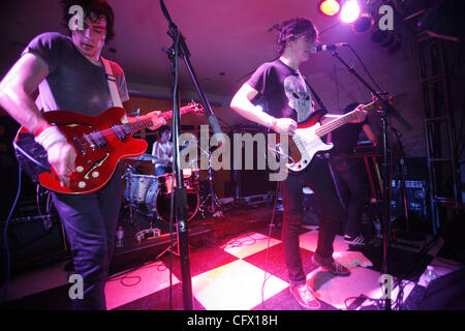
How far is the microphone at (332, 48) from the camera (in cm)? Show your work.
Edges: (312, 49), (348, 45)
Physical size across the line of sight: about 29.4 cm
Apparent size = sqrt((348 - 312)^2 + (49 - 45)^2) = 36 px
Focal length: about 200 px
Depth = focal length * physical size / apparent size = 200 * 29.4 / 36 = 163.3 cm
